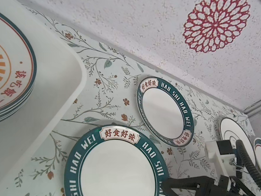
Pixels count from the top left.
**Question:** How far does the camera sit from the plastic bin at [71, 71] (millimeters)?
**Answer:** 317 mm

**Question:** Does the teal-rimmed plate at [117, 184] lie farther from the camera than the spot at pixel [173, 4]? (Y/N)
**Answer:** N

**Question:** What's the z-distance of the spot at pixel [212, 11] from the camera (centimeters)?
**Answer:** 49.5 cm

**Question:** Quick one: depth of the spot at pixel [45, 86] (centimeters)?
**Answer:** 33.0 cm

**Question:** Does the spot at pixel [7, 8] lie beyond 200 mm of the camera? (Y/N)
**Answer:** Y

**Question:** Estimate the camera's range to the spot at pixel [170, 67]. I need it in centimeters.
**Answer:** 61.8 cm

